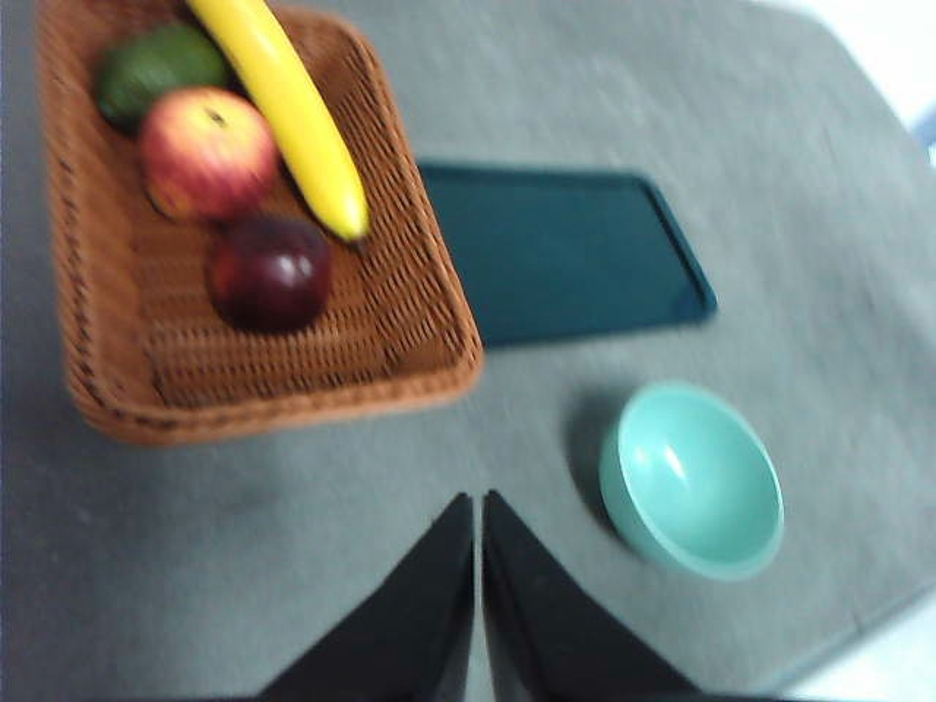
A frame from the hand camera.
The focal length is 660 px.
Does the plum @ <271, 272> measure less than 8 centimetres from side to side? True or false?
true
Could you estimate how far the yellow banana @ <290, 111> is from the camera?
40.1 centimetres
dist the red-orange apple @ <206, 151> to the yellow banana @ <290, 111>?
7.5 centimetres
Of the green fruit @ <158, 66> and the dark flat tray @ <563, 249>, which sits deeper in the scene?
the dark flat tray
